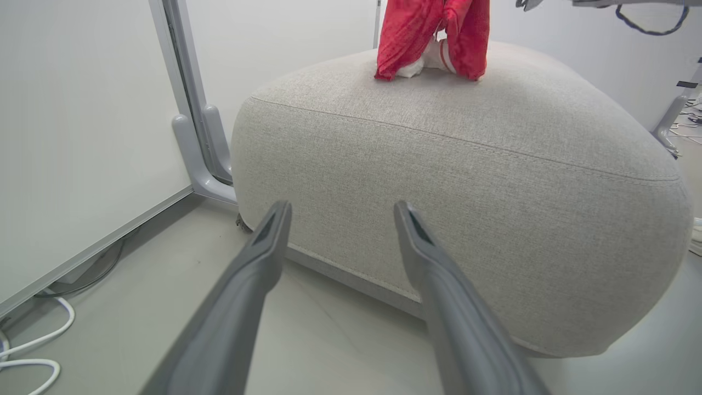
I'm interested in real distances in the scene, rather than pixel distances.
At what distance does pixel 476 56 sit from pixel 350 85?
154 mm

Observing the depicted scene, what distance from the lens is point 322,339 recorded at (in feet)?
1.386

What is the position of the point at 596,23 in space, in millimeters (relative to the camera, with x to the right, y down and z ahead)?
(909, -618, 931)

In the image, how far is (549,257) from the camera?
24.4cm

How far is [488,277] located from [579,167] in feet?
0.447

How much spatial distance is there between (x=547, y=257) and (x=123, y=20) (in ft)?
2.202

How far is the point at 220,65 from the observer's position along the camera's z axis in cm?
60.6

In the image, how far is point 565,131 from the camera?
250 mm

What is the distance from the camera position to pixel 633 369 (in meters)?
0.383

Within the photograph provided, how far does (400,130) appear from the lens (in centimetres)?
28.4

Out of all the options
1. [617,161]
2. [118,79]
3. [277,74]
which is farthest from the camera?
[277,74]

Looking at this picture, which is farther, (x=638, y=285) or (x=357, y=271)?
(x=357, y=271)

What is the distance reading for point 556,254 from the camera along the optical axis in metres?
0.241

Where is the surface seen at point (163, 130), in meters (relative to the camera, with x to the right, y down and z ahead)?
(-0.378, -0.119, 0.526)

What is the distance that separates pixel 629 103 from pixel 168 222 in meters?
1.645

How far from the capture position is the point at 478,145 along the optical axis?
25.7 centimetres

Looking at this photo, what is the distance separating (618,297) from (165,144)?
72.7 cm

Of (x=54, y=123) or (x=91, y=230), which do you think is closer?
(x=54, y=123)

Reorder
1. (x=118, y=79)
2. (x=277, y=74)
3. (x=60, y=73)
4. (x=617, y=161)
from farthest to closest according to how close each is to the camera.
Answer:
(x=277, y=74) > (x=118, y=79) > (x=60, y=73) > (x=617, y=161)

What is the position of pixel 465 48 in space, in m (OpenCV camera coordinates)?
(0.133, -0.165, 0.305)

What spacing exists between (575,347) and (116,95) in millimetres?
744

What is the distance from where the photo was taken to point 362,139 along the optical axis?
0.972ft

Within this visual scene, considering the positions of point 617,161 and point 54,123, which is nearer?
point 617,161
